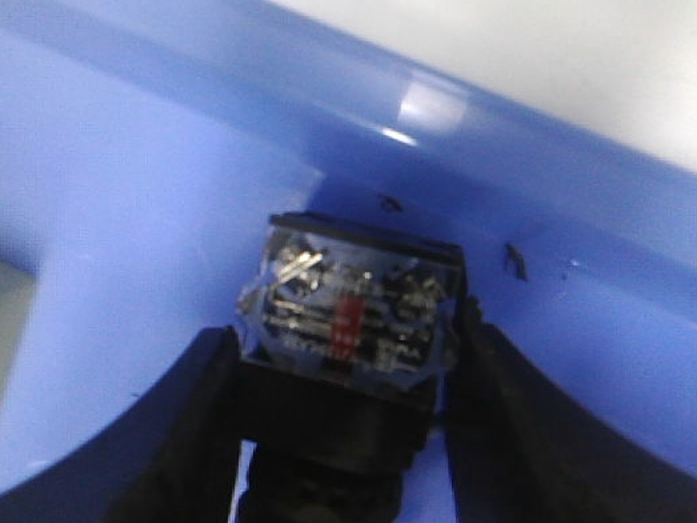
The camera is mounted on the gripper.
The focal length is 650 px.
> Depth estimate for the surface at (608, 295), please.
5.4 in.
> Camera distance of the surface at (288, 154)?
5.5 in.
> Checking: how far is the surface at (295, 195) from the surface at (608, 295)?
The distance is about 2.7 in.
